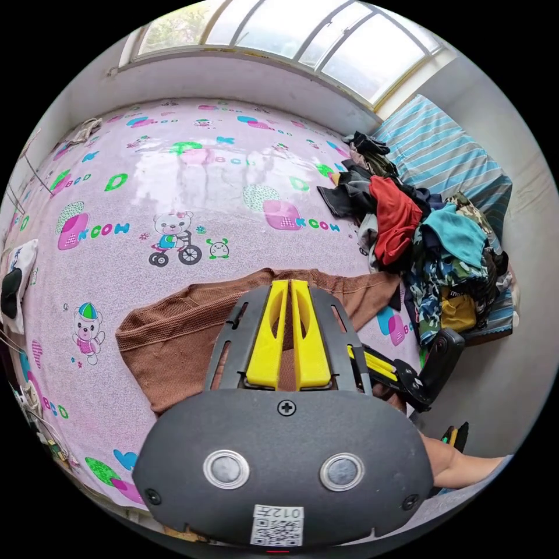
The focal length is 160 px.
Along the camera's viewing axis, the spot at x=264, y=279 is 389 millimetres out.
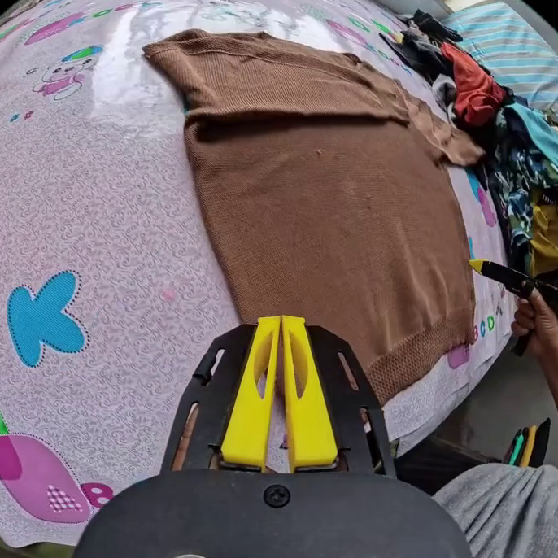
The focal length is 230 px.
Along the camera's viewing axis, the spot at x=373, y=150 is 283 millimetres out.
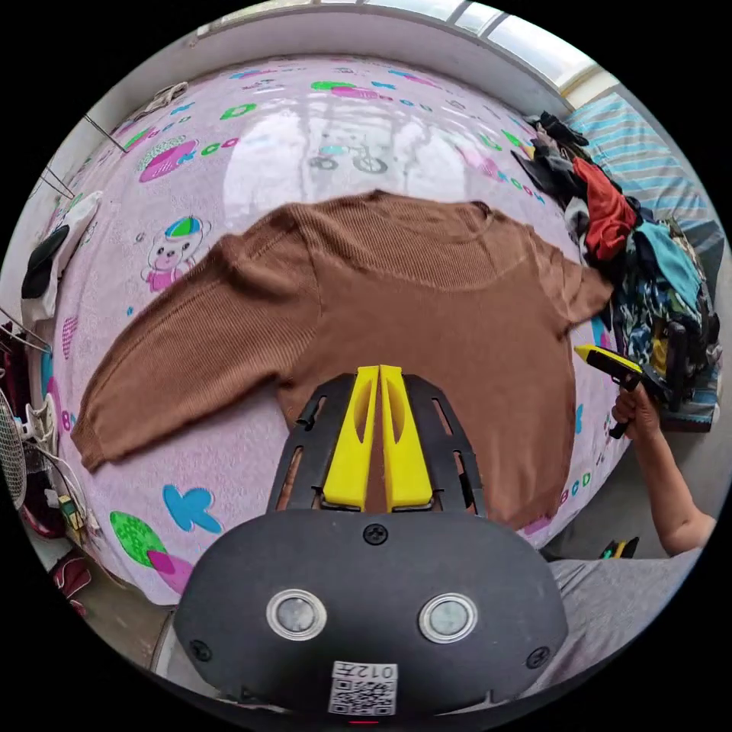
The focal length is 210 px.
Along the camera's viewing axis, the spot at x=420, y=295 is 231 millimetres out.
